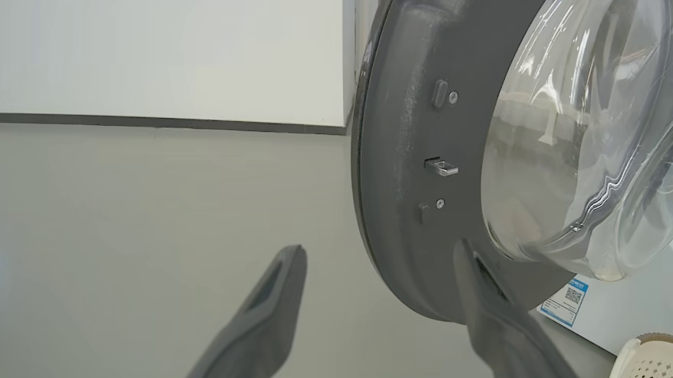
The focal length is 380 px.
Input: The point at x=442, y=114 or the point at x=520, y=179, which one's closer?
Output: The point at x=442, y=114.
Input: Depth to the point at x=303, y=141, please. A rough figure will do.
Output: About 1515 mm.
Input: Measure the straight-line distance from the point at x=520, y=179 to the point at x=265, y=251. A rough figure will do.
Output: About 698 mm.
